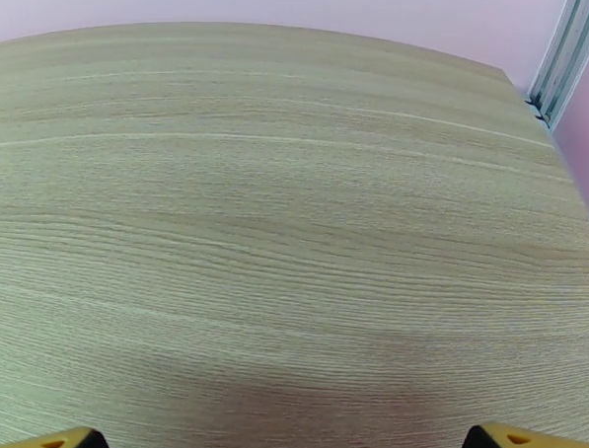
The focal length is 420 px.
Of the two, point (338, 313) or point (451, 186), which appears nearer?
point (338, 313)

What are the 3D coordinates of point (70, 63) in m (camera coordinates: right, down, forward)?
(-0.206, -0.153, 0.321)

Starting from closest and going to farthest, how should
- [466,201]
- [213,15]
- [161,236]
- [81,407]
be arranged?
[81,407], [161,236], [466,201], [213,15]

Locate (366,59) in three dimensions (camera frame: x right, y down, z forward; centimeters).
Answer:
(6.7, -15.3, 36.1)

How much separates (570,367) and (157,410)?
21.1 centimetres

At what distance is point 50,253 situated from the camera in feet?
0.62

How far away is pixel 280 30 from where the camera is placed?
0.39 m

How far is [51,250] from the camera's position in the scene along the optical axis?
7.50 inches

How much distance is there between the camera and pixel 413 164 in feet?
0.87

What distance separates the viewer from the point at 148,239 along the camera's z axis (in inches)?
7.97

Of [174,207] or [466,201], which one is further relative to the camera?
[466,201]

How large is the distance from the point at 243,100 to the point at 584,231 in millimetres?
273

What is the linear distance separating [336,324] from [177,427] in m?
0.08

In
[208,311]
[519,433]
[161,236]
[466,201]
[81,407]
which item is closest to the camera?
[519,433]

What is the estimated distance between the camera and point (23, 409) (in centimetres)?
13.5

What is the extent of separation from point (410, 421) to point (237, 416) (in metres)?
0.07

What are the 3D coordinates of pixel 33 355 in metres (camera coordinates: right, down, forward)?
(-0.119, 0.058, 0.153)

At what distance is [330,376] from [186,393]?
2.38 inches

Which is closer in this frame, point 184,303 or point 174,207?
point 184,303

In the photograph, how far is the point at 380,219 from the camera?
22.9 cm

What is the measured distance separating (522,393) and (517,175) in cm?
17.3

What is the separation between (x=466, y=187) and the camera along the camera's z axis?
0.26 m

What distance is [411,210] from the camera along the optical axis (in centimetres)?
23.7
